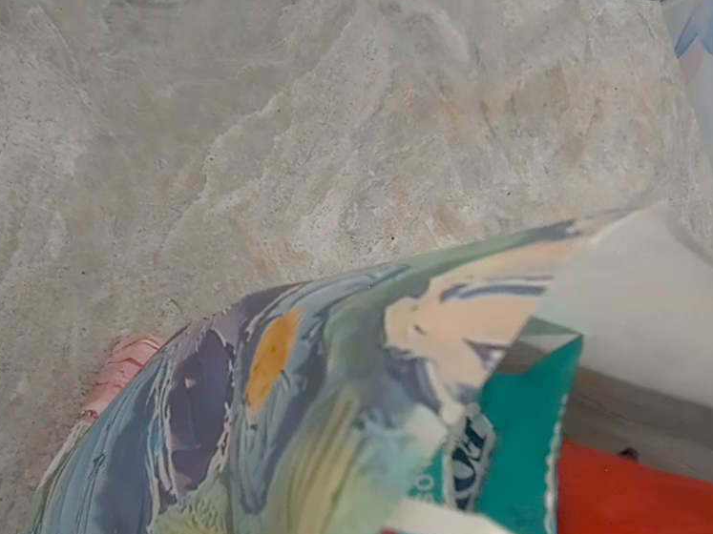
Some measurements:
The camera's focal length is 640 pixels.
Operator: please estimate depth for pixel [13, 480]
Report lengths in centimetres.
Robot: The estimated depth of pixel [13, 480] from the camera is 26.5 centimetres.
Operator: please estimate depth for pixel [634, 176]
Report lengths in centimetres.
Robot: The estimated depth of pixel [634, 176] from the camera is 66.4 centimetres.
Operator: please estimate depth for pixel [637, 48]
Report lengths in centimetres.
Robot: The estimated depth of pixel [637, 48] from the camera is 72.3 centimetres.
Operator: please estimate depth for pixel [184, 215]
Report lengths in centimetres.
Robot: The estimated depth of pixel [184, 215] from the camera is 34.4 centimetres.
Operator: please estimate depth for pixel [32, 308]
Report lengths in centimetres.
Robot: The estimated depth of pixel [32, 308] from the camera is 28.4 centimetres.
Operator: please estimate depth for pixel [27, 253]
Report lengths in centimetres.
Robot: The estimated depth of pixel [27, 253] from the camera is 28.7 centimetres.
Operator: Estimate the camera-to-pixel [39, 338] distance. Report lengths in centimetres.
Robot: Looking through the camera, pixel [39, 338] is about 28.4 centimetres away.
